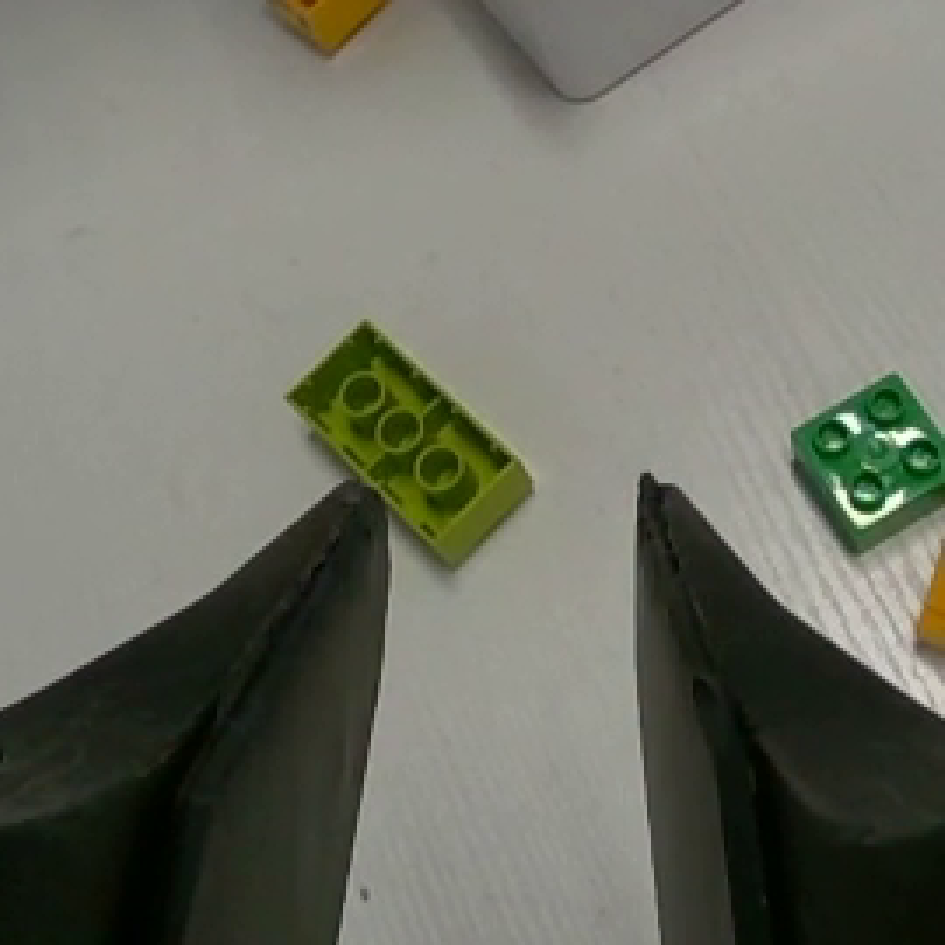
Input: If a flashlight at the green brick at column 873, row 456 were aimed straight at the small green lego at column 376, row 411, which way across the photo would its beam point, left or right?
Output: Left
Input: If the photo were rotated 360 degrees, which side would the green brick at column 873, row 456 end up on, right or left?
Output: Right
